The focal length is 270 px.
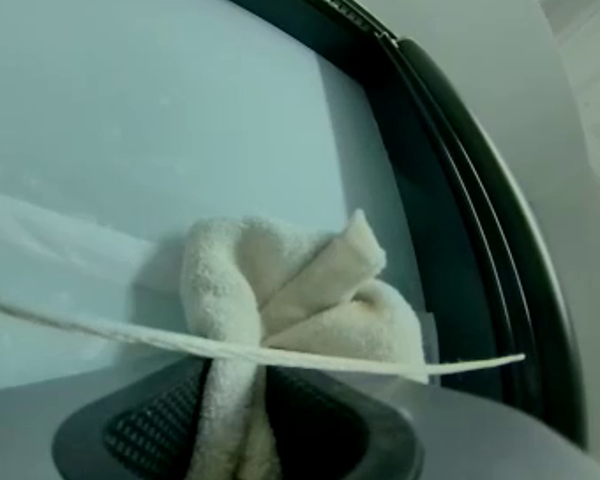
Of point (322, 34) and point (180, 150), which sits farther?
point (322, 34)

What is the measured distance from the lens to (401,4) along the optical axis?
374 millimetres

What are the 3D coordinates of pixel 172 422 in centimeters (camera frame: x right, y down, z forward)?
(-3.8, 6.1, 7.2)

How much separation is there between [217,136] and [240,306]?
4.82 inches

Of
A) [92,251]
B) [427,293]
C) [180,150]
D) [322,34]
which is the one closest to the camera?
[92,251]

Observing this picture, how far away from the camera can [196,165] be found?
15.1 cm

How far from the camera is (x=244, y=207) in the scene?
16.3 centimetres

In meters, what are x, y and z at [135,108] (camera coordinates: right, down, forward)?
(-0.103, -0.084, 0.136)

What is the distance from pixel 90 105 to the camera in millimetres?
116

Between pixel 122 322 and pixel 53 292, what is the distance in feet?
0.11

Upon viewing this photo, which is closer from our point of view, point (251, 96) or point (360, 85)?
point (251, 96)

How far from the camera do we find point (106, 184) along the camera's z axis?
110mm

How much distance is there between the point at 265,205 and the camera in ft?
0.57

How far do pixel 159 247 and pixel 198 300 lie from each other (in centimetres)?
3.6

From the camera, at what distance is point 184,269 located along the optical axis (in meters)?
0.11

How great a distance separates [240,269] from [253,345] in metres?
0.04

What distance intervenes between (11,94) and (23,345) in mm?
139

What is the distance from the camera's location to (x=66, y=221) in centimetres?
9.2

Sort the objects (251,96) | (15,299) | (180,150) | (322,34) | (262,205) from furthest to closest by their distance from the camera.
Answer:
1. (322,34)
2. (251,96)
3. (262,205)
4. (180,150)
5. (15,299)

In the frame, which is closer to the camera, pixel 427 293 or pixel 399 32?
pixel 427 293

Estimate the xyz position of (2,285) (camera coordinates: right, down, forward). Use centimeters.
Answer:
(-11.6, 2.2, 6.6)

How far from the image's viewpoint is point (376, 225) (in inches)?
10.03

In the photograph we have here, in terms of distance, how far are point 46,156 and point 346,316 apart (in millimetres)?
167
